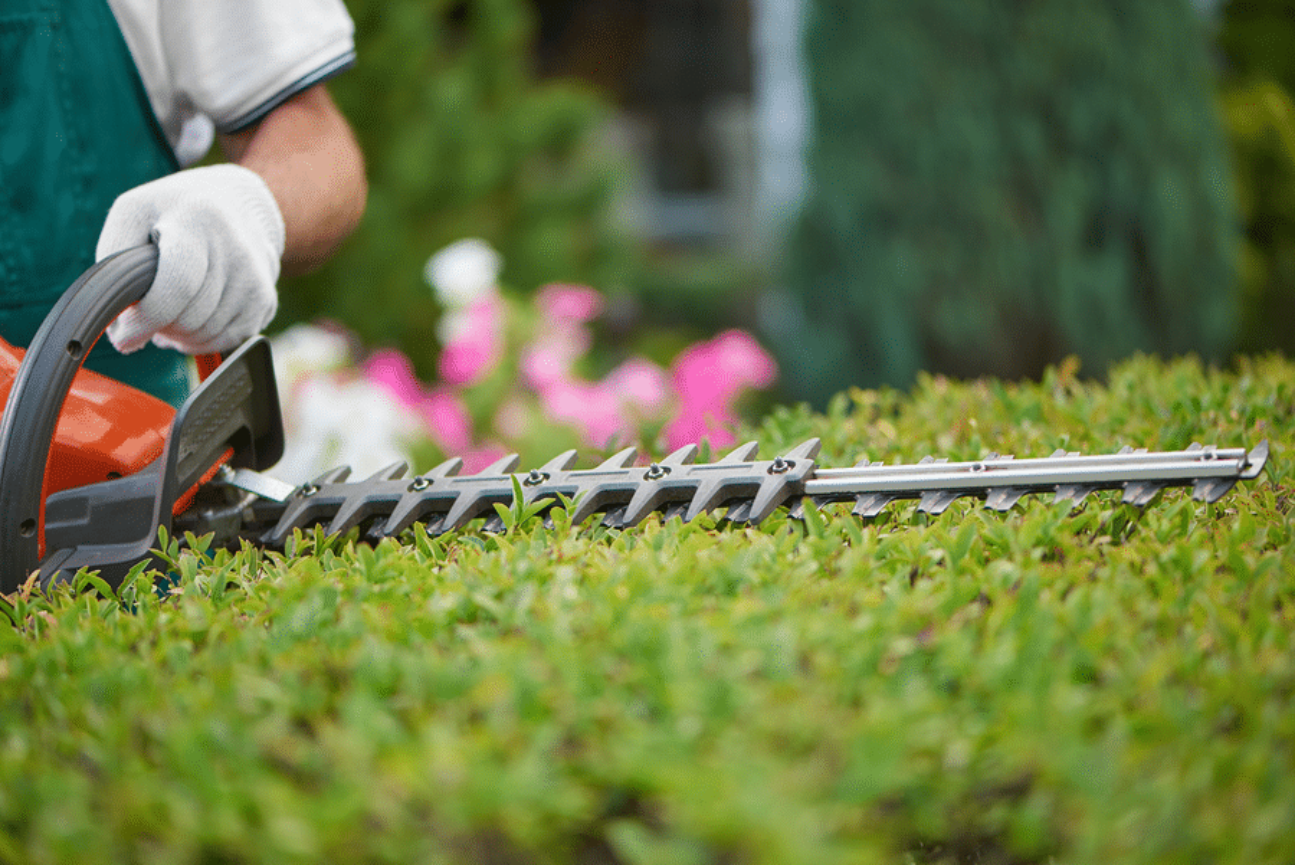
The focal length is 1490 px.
Grasp planning: width of the white glove? -> Looks like 109 millimeters.
Looking at this picture, how long is the hedge trimmer blade seen at 694,491? -> It measures roughly 579 millimeters.
Where along the depth axis is the white glove, counting from the camera? -> I'd say 837 millimeters.
